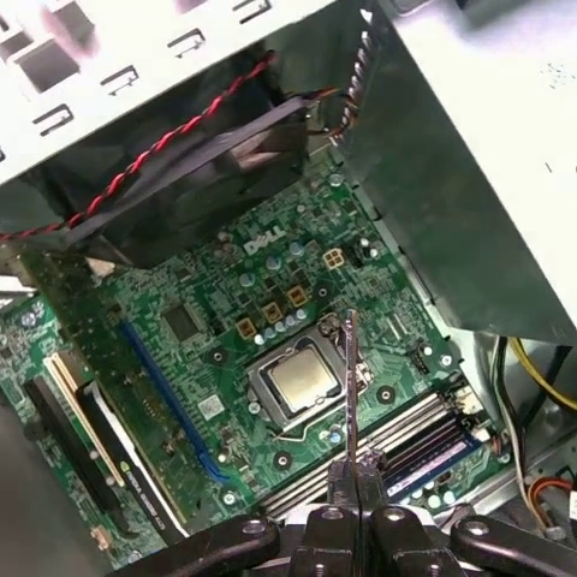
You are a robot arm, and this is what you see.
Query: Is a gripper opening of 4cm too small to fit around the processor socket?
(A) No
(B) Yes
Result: B
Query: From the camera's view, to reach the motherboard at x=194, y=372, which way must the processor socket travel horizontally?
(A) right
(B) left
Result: B
